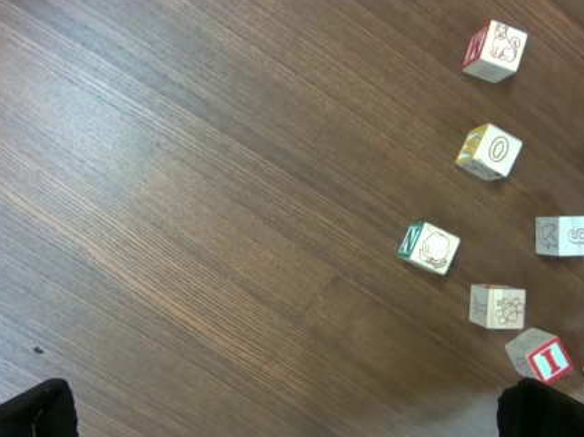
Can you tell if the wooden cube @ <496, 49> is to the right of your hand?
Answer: Yes.
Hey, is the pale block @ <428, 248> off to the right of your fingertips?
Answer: Yes.
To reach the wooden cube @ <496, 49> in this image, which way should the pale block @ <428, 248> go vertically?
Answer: Up.
